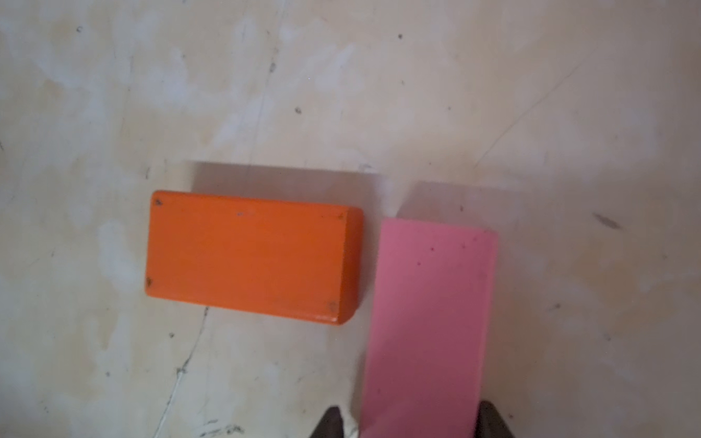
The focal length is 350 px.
Judging by eye, the table located at (58, 86) is 0.145 m from the camera.
The 3D distance between the pink block located at (425, 352) and the table located at (58, 86) comes to 0.155 m.
The picture puts the pink block located at (425, 352) at a depth of 0.083 m.
The depth at point (692, 25) is 0.078 m.
The camera is separated from point (476, 399) by 0.079 m.
